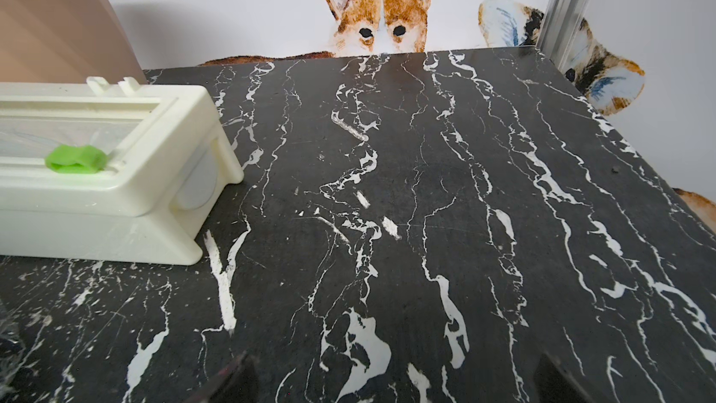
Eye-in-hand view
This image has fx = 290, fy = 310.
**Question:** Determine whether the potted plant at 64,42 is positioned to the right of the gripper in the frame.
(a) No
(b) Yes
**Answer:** (a) No

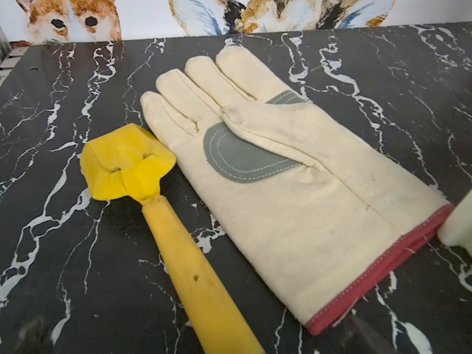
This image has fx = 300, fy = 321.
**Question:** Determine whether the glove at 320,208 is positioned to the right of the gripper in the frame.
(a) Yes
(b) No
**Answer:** (a) Yes

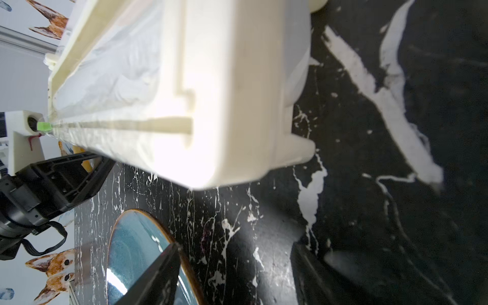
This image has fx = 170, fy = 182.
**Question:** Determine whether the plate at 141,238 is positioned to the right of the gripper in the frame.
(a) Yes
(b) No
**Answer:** (b) No

